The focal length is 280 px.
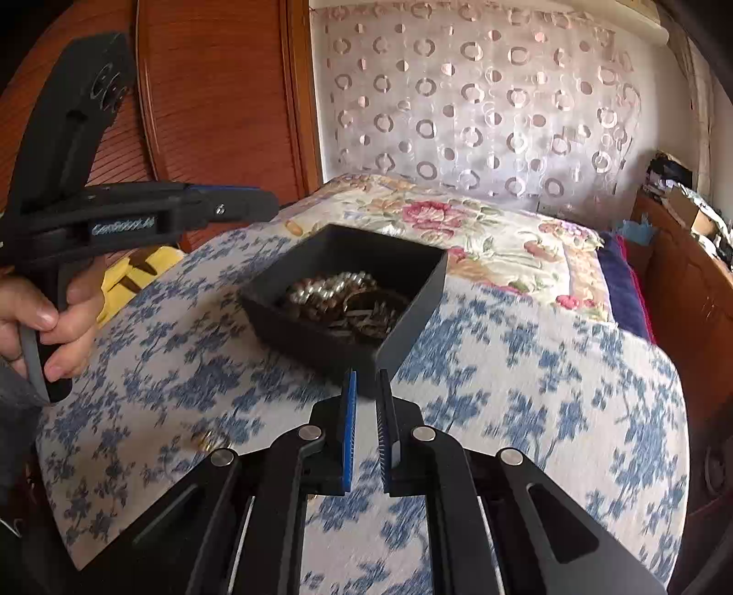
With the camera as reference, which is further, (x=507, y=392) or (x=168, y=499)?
(x=507, y=392)

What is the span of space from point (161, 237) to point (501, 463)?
138 mm

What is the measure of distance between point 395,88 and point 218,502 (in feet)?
7.227

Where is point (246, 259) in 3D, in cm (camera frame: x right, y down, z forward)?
(-16.0, -6.7, 35.5)

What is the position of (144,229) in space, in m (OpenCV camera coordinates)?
(-0.080, -0.029, 0.077)

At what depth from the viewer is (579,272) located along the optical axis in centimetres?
76.4

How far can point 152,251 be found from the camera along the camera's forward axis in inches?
22.09

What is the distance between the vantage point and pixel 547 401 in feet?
0.572

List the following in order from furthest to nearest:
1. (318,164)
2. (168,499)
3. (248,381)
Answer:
1. (318,164)
2. (248,381)
3. (168,499)

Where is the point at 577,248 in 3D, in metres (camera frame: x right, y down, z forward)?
(0.850, -0.241, 0.879)

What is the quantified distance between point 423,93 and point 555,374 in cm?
202.6

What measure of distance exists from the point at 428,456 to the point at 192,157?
3.513 feet

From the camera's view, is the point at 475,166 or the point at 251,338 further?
the point at 475,166

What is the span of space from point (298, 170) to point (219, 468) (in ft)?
4.725

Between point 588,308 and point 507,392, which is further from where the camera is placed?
point 588,308

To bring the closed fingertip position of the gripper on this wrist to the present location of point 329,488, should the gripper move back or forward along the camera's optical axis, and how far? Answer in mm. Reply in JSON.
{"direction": "back", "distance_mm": 62}

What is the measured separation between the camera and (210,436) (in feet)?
0.565

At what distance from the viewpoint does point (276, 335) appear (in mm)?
211

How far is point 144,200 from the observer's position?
7.2 cm

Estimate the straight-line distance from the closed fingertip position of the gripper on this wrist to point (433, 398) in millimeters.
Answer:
83

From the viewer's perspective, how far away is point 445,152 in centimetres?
171.8

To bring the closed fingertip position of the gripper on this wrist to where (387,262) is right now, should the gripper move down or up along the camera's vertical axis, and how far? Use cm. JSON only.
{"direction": "up", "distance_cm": 8.0}

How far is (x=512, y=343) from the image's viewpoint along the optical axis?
0.721ft

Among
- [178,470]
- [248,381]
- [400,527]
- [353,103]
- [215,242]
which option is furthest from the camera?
[353,103]

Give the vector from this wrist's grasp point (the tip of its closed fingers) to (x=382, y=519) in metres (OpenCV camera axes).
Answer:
(0.009, 0.086, 0.002)

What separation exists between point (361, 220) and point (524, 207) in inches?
53.72

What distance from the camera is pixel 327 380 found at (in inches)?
8.24
